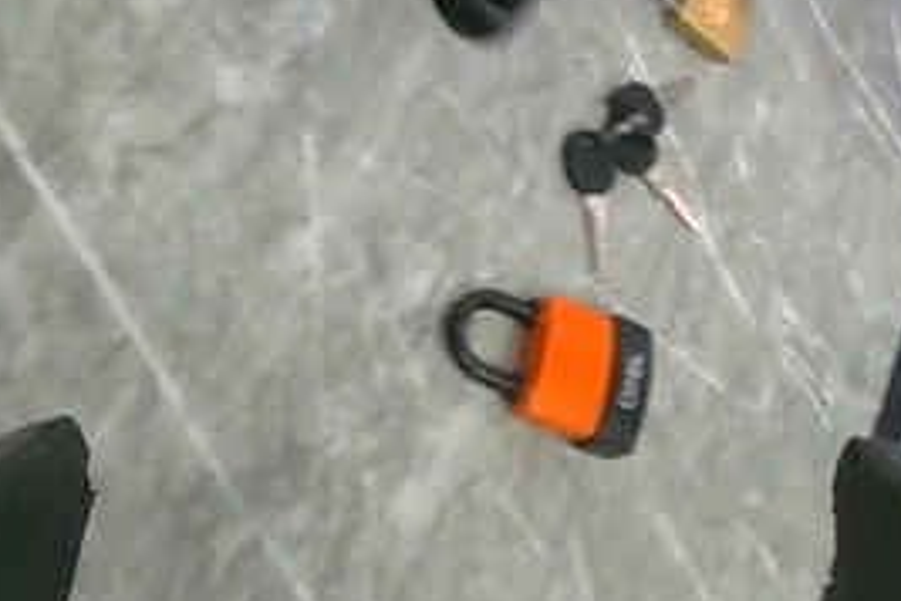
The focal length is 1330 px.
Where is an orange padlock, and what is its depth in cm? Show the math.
Location: (585, 373)
Edge pixels: (447, 332), (646, 398)
Size in pixels = √((646 − 447)² + (398 − 332)²) = 210 px
Actual size ≈ 7.0 cm
Depth = focal length × actual size ÷ size in pixels = 1330 × 7.0 ÷ 210 = 44.3 cm
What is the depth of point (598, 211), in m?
0.478
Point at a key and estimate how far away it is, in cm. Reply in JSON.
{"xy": [592, 170], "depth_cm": 47.7}
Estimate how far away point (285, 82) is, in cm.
41.1
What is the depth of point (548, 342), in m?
0.429
